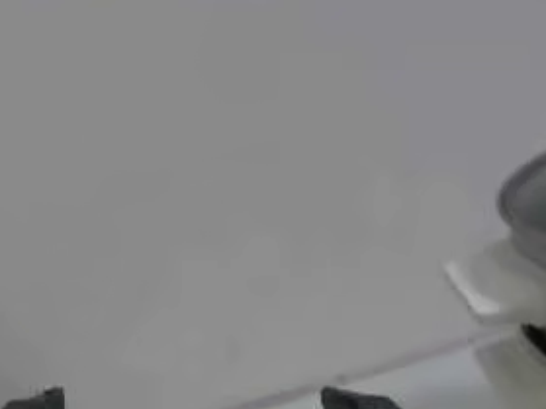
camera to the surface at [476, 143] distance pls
69.0 centimetres

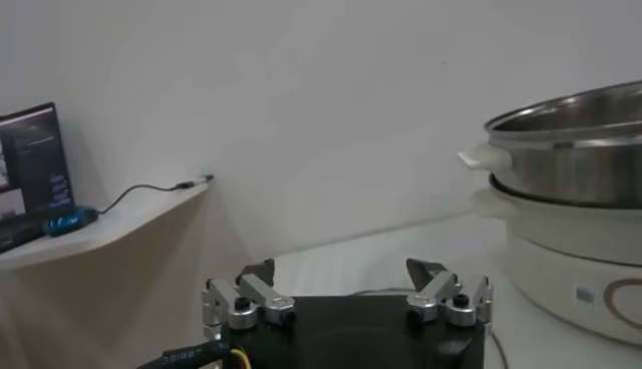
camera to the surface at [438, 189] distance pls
73.3 centimetres

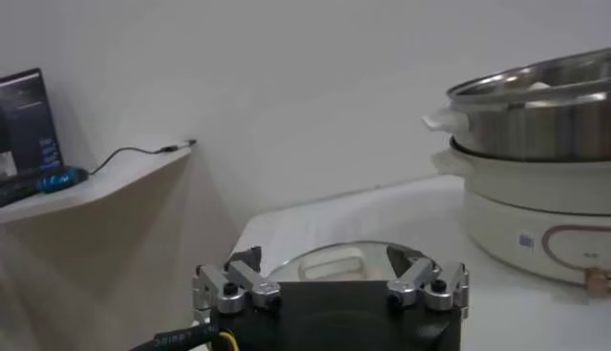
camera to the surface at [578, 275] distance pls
32.4 centimetres

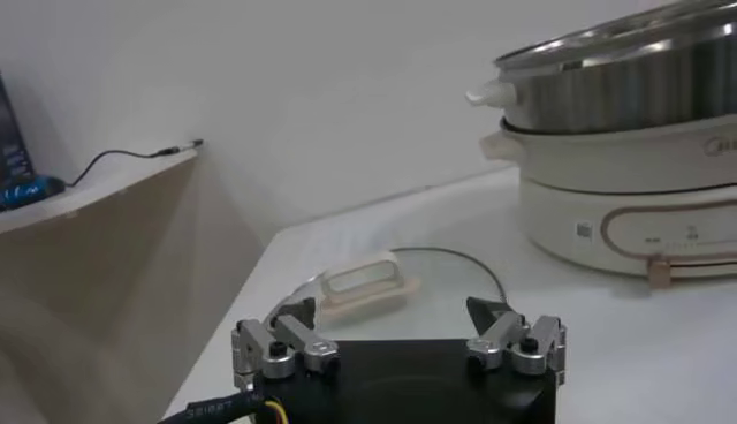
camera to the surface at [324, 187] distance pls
79.6 centimetres

